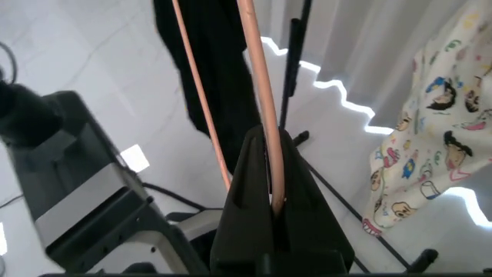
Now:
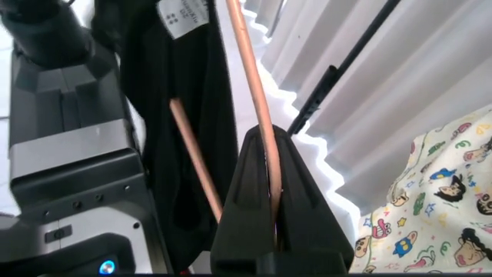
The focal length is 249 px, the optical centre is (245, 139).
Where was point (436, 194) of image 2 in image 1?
[428, 107]
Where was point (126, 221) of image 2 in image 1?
[144, 249]
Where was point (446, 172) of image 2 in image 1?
[440, 81]
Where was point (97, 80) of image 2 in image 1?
[77, 138]
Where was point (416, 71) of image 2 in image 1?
out of view
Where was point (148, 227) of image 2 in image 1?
[164, 247]
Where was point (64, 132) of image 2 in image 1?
[69, 194]
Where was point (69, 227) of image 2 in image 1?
[102, 270]
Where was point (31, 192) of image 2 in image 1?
[66, 252]
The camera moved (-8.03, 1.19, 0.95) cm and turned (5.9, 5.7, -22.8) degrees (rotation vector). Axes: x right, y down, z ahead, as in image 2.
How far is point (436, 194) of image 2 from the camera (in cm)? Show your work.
In image 1: (428, 107)
Lens distortion: small
Without the rotation = (428, 107) rotated by (-5.9, -5.7, 22.8) degrees = (387, 198)
Disparity in x = 387 - 436 = -49 px
Pixels from centre = 387 - 245 = 142 px
Depth = (focal length * move right - pixels from centre * move ahead) / disparity = (249 * (-8.03) - 142 * 0.95) / (-49) = (-1999.47 - 134.9) / (-49) = -2134.37 / (-49) = 43.6 cm
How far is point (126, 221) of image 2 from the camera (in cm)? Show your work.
In image 1: (144, 249)
Lens distortion: small
Without the rotation = (144, 249) rotated by (-5.9, -5.7, 22.8) degrees = (64, 229)
Disparity in x = 64 - 126 = -62 px
Pixels from centre = 64 - 245 = -181 px
Depth = (focal length * move right - pixels from centre * move ahead) / disparity = (249 * (-8.03) - (-181) * 0.95) / (-62) = (-1999.47 - (-171.95)) / (-62) = -1827.52 / (-62) = 29.5 cm
